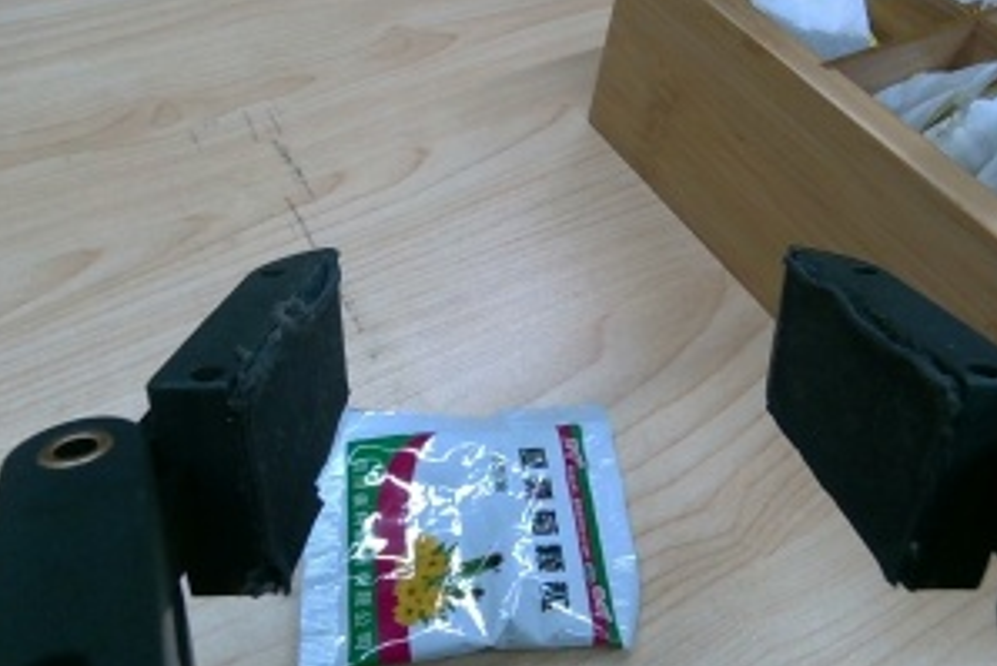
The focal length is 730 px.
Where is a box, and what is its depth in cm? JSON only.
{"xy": [744, 125], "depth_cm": 22.0}
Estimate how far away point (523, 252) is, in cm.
24.6
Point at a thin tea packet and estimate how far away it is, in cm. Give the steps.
Location: (470, 553)
Opposite edges: (465, 421), (468, 652)
Span in the image = sqrt((468 - 465)^2 + (652 - 421)^2) = 231 px
Actual span: about 5.9 cm
Depth = focal length * actual span / span in the image = 730 * 5.9 / 231 = 18.6 cm
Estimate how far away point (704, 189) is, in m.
0.24
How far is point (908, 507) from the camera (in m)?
0.08
